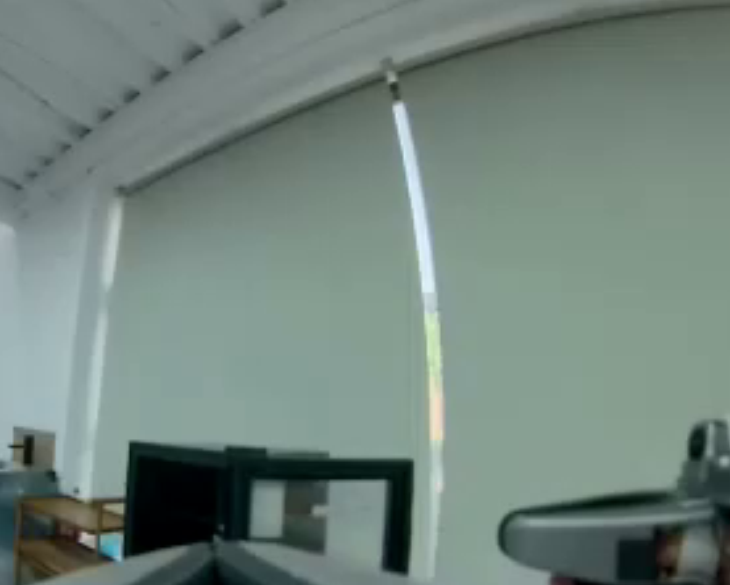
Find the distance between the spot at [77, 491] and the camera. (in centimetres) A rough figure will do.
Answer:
150 centimetres.
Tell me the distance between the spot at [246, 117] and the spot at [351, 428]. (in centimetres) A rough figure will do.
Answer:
150 centimetres.
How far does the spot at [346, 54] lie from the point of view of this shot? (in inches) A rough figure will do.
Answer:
65 inches.
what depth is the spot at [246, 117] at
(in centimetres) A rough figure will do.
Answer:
185 centimetres.
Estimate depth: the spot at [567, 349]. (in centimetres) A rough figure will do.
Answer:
124 centimetres.
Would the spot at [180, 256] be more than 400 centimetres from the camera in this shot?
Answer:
No.
